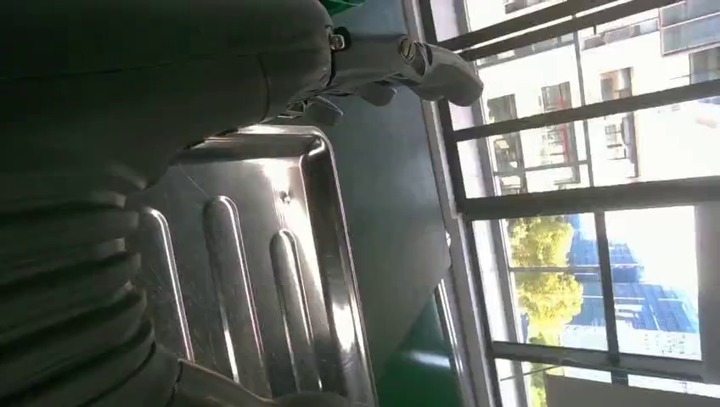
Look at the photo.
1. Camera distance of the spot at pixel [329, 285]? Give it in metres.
Around 0.28 metres.
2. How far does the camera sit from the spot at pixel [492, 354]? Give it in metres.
Maybe 2.57 metres.
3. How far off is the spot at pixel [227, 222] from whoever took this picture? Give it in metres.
I'd say 0.22 metres.
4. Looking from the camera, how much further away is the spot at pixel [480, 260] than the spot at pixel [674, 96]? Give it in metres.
Around 0.57 metres deeper.
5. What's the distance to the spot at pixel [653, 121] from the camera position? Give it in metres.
About 2.08 metres from the camera.
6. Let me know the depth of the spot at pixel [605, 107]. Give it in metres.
Its depth is about 2.20 metres.
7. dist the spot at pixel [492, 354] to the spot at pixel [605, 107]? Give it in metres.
I'd say 1.79 metres.
